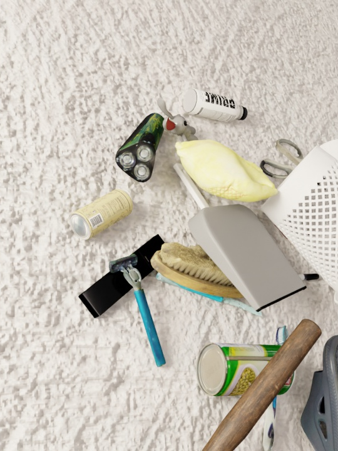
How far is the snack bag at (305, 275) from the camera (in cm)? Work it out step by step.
Opposite edges: (278, 229), (322, 280)
True span parallel to the image plane ≈ 11.5 cm
Span in pixels = √((322 - 278)² + (280 - 229)²) = 67 px
Focal length ≈ 570 px
Distance = focal length × true span / span in pixels = 570 × 11.5 / 67 = 97.8 cm
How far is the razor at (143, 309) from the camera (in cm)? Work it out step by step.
Opposite edges: (128, 255), (158, 366)
True span parallel to the image plane ≈ 14.3 cm
Span in pixels = √((158 - 128)² + (366 - 255)²) = 115 px
Distance = focal length × true span / span in pixels = 570 × 14.3 / 115 = 70.9 cm
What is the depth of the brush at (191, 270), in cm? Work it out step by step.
Opposite edges: (153, 254), (242, 297)
True span parallel to the image plane ≈ 13.6 cm
Span in pixels = √((242 - 153)² + (297 - 254)²) = 99 px
Distance = focal length × true span / span in pixels = 570 × 13.6 / 99 = 78.3 cm
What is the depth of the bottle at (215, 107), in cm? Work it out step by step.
Opposite edges: (182, 99), (247, 113)
True span parallel to the image plane ≈ 11.2 cm
Span in pixels = √((247 - 182)² + (113 - 99)²) = 66 px
Distance = focal length × true span / span in pixels = 570 × 11.2 / 66 = 96.7 cm
